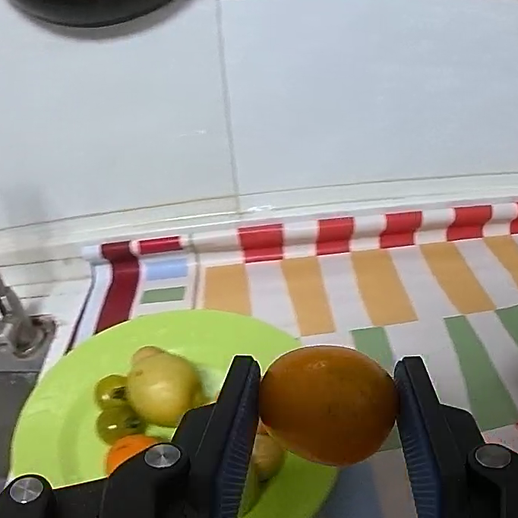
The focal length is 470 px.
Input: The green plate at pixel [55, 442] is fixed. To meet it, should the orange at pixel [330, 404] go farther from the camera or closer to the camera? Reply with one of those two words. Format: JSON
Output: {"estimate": "farther"}
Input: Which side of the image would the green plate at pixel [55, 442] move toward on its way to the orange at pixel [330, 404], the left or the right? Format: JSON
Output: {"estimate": "right"}
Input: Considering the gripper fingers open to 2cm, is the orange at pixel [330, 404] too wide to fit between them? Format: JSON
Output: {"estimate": true}
